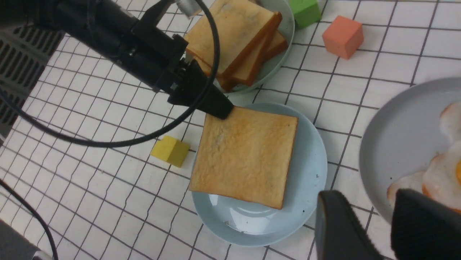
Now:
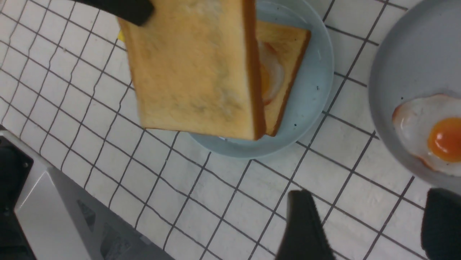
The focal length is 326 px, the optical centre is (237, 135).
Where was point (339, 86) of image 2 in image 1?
[334, 173]
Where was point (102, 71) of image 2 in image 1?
[134, 185]
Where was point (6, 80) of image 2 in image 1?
[47, 204]
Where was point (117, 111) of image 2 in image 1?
[145, 219]
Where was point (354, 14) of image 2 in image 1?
[336, 117]
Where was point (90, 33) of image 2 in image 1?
[125, 156]
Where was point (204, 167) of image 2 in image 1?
out of view
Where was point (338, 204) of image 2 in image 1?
out of view
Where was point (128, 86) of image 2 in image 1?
[155, 195]
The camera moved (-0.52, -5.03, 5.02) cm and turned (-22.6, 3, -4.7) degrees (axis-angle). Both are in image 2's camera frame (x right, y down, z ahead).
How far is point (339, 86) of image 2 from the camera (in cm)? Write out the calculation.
In image 1: (334, 173)
Lens distortion: small
Without the rotation = (334, 173) rotated by (22.6, -3, 4.7) degrees = (320, 50)
Parallax in y = 50 − 86 = -36 px
Pixels from centre = 50 − 135 = -85 px
Depth = (focal length × move down − pixels from centre × move ahead) ÷ parallax = (326 × (-5.03) − (-85) × 5.02) ÷ (-36) = (-1639.78 − (-426.7)) ÷ (-36) = -1213.08 ÷ (-36) = 33.7 cm
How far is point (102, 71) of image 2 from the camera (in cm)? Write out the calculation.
In image 1: (134, 185)
Lens distortion: small
Without the rotation = (134, 185) rotated by (22.6, -3, 4.7) degrees = (114, 44)
Parallax in y = 44 − 71 = -27 px
Pixels from centre = 44 − 135 = -91 px
Depth = (focal length × move down − pixels from centre × move ahead) ÷ parallax = (326 × (-5.03) − (-91) × 5.02) ÷ (-27) = (-1639.78 − (-456.82)) ÷ (-27) = -1182.96 ÷ (-27) = 43.8 cm
